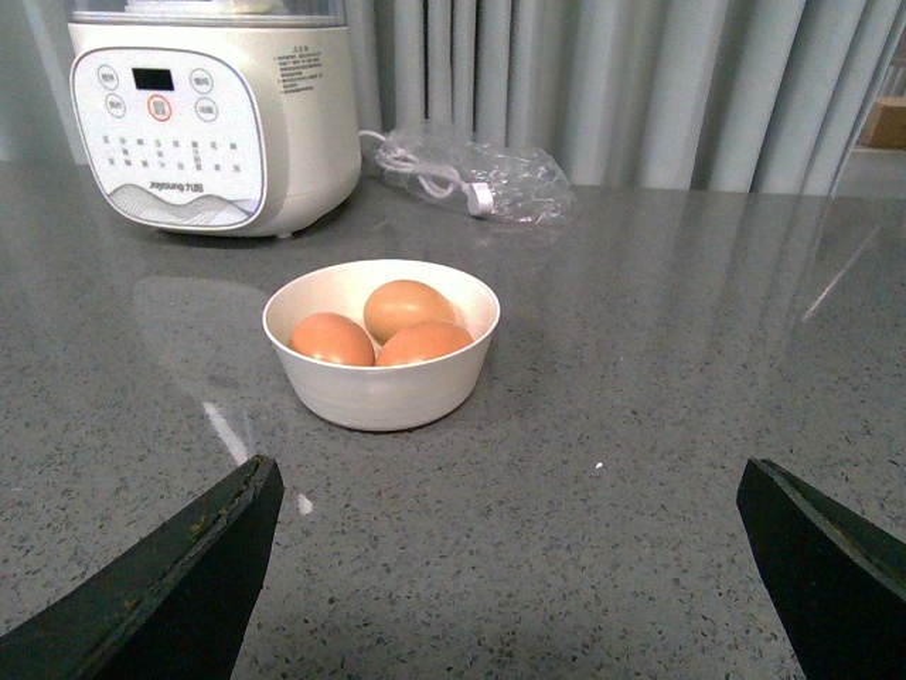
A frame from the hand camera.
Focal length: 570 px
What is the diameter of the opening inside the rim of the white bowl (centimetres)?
11.1 centimetres
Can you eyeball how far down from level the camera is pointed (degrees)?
30 degrees
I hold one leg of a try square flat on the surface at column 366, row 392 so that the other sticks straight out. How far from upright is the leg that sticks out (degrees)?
74 degrees
